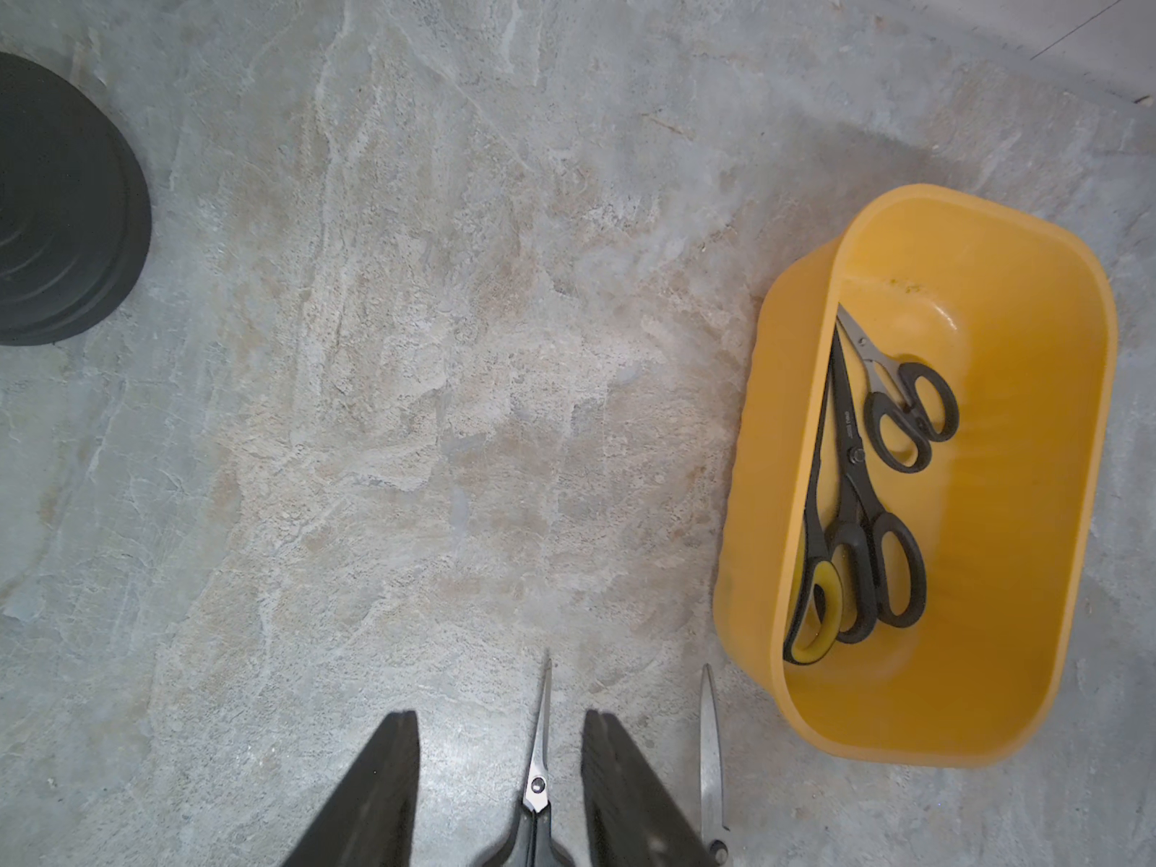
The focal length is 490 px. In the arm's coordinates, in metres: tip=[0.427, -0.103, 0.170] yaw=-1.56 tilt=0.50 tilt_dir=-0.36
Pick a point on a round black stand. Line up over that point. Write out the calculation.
Round black stand: at (10, 254)
Where the gripper would land: (449, 554)
Offset right in the image ≈ -0.175 m
Offset up in the image ≈ 0.124 m
Image right, in the arm's axes = (cos(yaw), sin(yaw)) = (cos(-1.56), sin(-1.56)) = (0.011, -1.000)
Image up, in the arm's axes = (-sin(yaw), cos(yaw)) = (1.000, 0.011)
Move = offset right * image right + offset up * image up = -0.175 * (0.011, -1.000) + 0.124 * (1.000, 0.011) = (0.122, 0.176) m
Target = tip + move = (0.427, -0.103) + (0.122, 0.176) = (0.549, 0.073) m
Distance to move = sqrt(0.122^2 + 0.176^2) = 0.214 m
Already lined up (within 0.02 m)? 0.214 >= 0.02, so no
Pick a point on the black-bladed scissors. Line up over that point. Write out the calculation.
Black-bladed scissors: at (910, 420)
Where the gripper would land: (449, 554)
Offset right in the image ≈ 0.263 m
Offset up in the image ≈ 0.065 m
Image right, in the arm's axes = (cos(yaw), sin(yaw)) = (cos(-1.56), sin(-1.56)) = (0.011, -1.000)
Image up, in the arm's axes = (-sin(yaw), cos(yaw)) = (1.000, 0.011)
Move = offset right * image right + offset up * image up = 0.263 * (0.011, -1.000) + 0.065 * (1.000, 0.011) = (0.068, -0.262) m
Target = tip + move = (0.427, -0.103) + (0.068, -0.262) = (0.495, -0.365) m
Distance to move = sqrt(0.068^2 + (-0.262)^2) = 0.271 m
Already lined up (within 0.02 m)? 0.271 >= 0.02, so no
